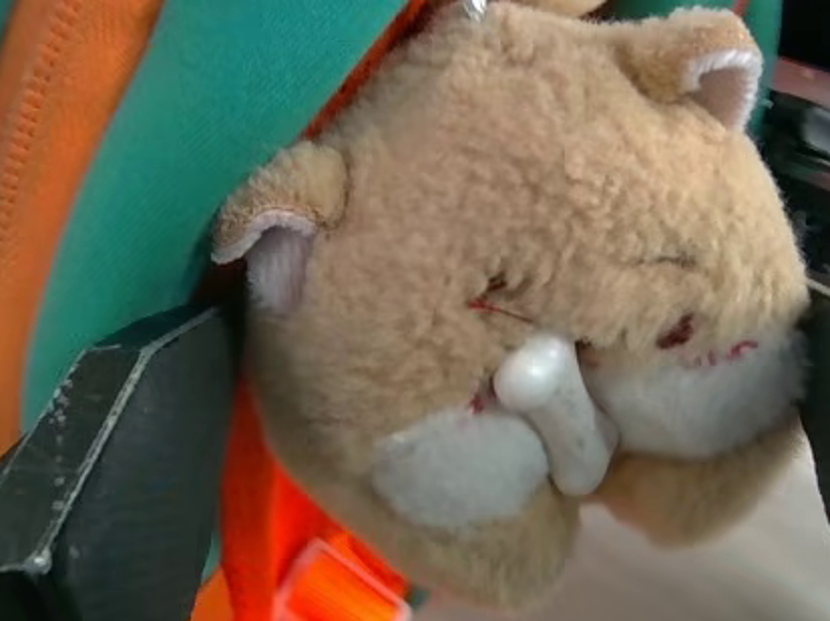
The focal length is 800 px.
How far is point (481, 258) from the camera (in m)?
0.09
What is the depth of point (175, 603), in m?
0.08
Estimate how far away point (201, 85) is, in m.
0.08
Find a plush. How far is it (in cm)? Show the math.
Pixel: (547, 290)
Edges: (337, 519), (760, 57)
Size in the image = √((760 − 337)² + (519 − 57)²) = 626 px
Physical size ≈ 7.5 cm
Depth = focal length × physical size / size in the image = 800 × 7.5 / 626 = 9.6 cm
